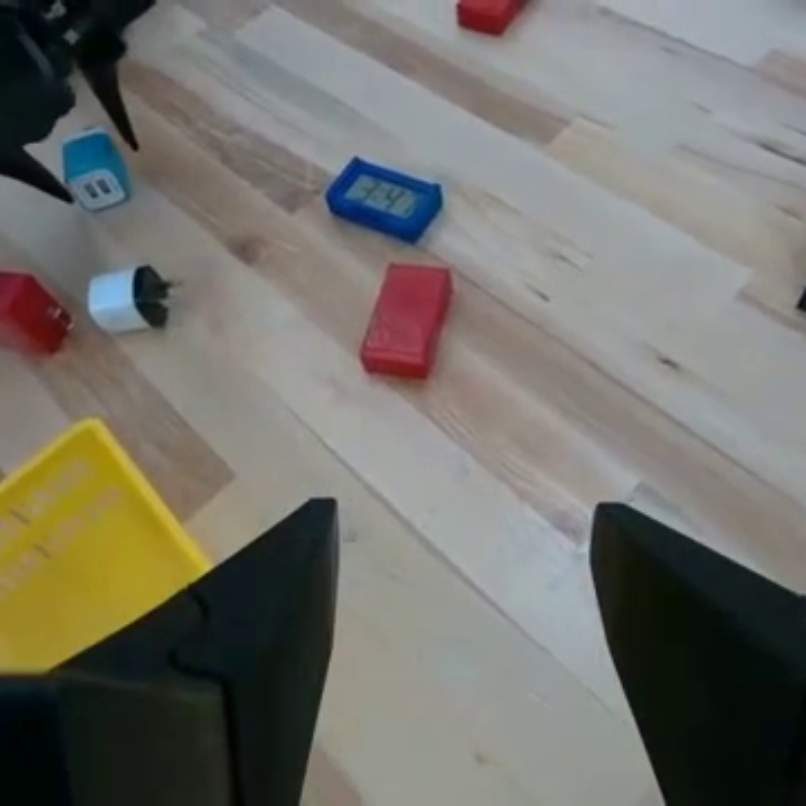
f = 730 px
Out of the red plug adapter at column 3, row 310 and the blue-and-white charger block at column 92, row 164, the one positioned closer to the gripper's fingertips is the red plug adapter.
The side of the image the red plug adapter must move toward to reach the red block at column 410, row 310 is the right.
Vertical direction of the blue-and-white charger block at column 92, row 164 from the red block at column 410, row 310 in the frame: up
